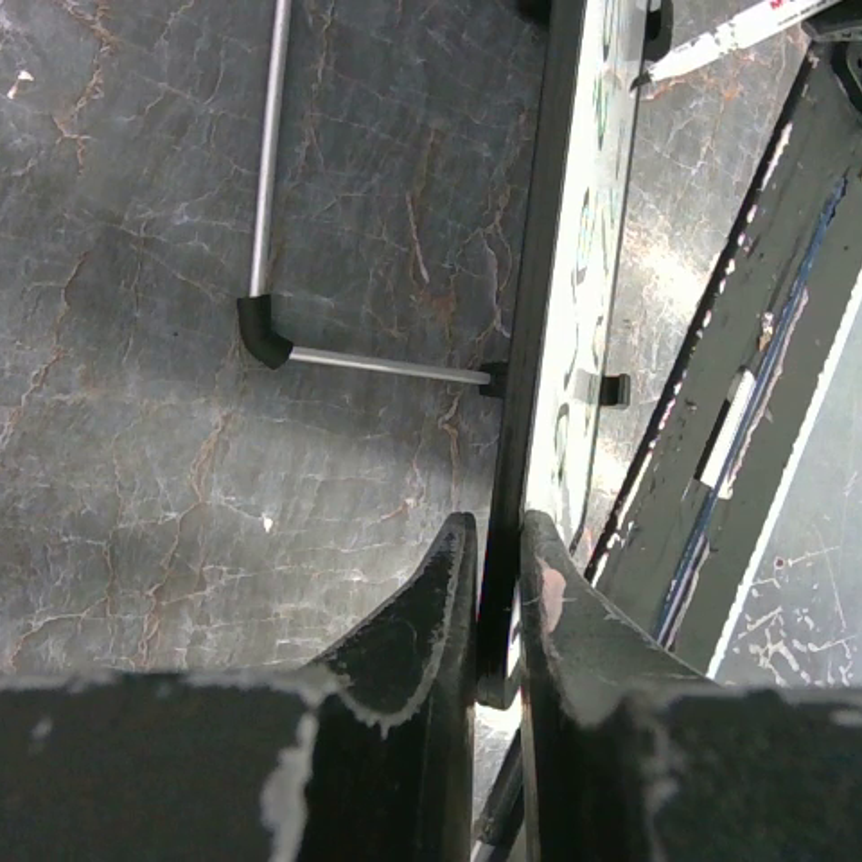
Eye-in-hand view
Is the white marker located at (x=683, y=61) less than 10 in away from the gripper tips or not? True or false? true
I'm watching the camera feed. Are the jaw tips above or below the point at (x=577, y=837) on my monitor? above
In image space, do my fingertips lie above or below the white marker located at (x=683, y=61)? below
